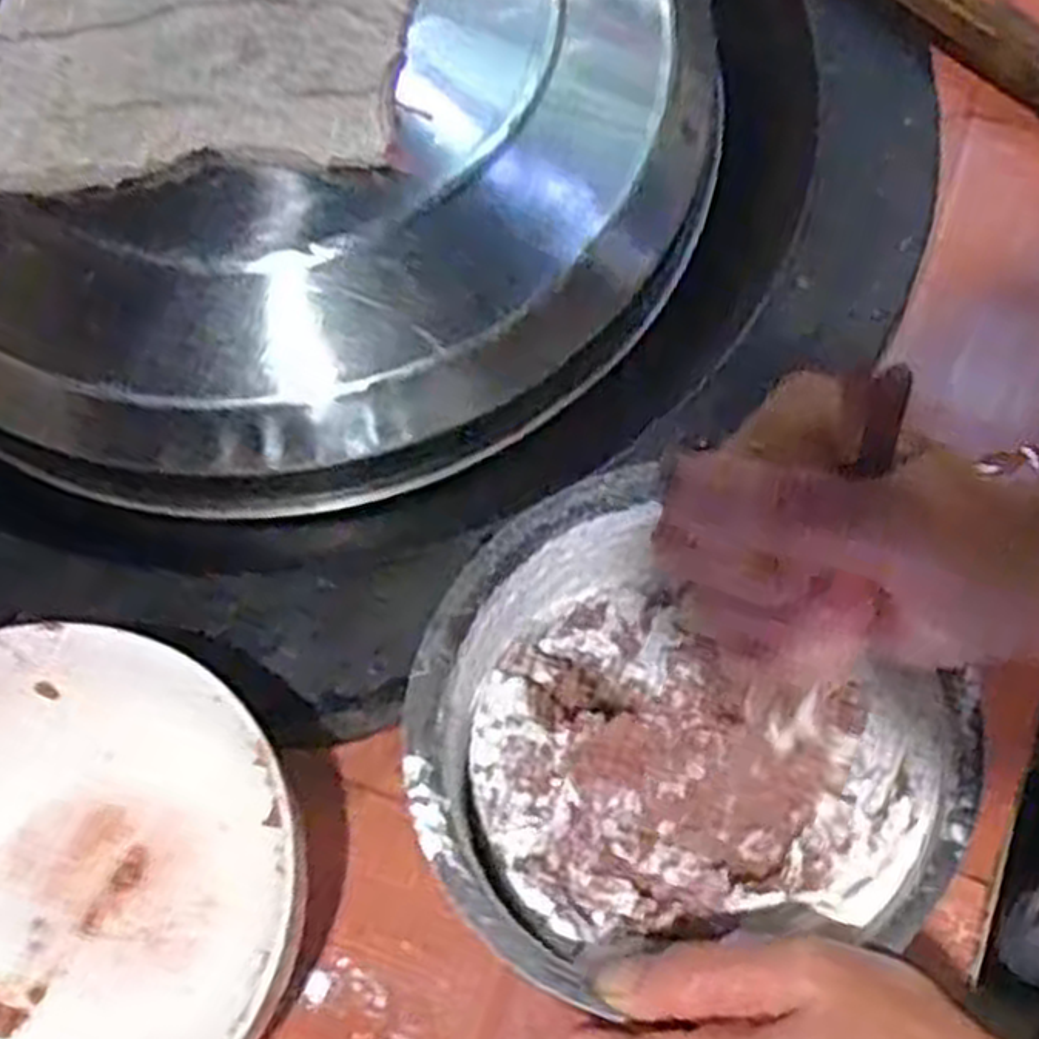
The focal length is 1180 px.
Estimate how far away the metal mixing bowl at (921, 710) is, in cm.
38.8
